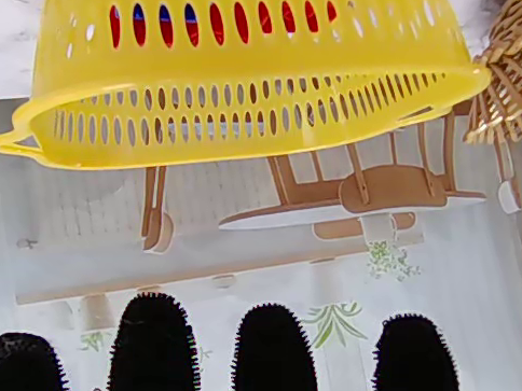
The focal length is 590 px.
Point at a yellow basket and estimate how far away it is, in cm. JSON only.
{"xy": [249, 38], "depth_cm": 16.2}
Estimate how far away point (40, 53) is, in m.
0.169
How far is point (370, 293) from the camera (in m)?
0.735
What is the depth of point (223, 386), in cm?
66.7
